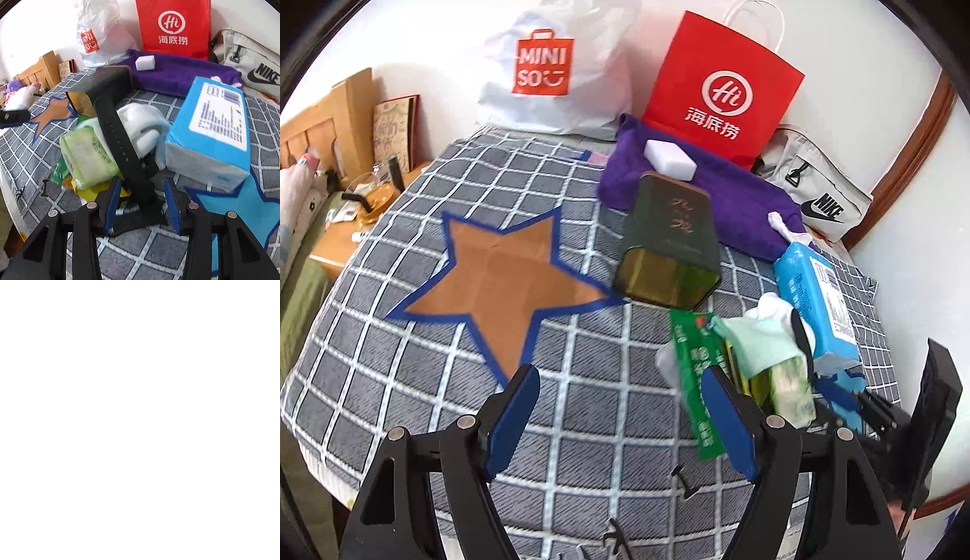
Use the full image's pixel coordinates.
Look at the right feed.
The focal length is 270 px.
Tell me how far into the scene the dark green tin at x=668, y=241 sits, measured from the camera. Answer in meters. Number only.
0.194

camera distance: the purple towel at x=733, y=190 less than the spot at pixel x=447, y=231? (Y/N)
N

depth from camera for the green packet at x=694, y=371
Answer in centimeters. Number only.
19.7

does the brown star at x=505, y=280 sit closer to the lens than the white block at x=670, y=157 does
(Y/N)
Y

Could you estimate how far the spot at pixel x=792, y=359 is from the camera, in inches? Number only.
6.5

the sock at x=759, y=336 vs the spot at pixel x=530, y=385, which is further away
sock at x=759, y=336

